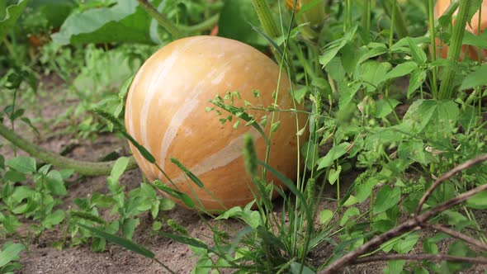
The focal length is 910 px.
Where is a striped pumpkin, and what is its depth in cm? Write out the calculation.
Pixel: (203, 130)
Edge pixels: (153, 54), (277, 185)
Apparent size = √((277 - 153)² + (185 - 54)²) = 180 px
Actual size ≈ 30.4 cm
Distance = focal length × actual size / apparent size = 910 × 30.4 / 180 = 153.7 cm
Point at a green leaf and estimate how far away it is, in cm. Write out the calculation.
Pixel: (120, 242)
Edge pixels: (78, 224), (154, 256)
Apparent size = √((154 - 78)² + (256 - 224)²) = 82 px
Actual size ≈ 11.0 cm
Distance = focal length × actual size / apparent size = 910 × 11.0 / 82 = 122.1 cm
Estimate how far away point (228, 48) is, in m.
1.599
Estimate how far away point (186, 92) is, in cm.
153.2
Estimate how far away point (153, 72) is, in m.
1.584
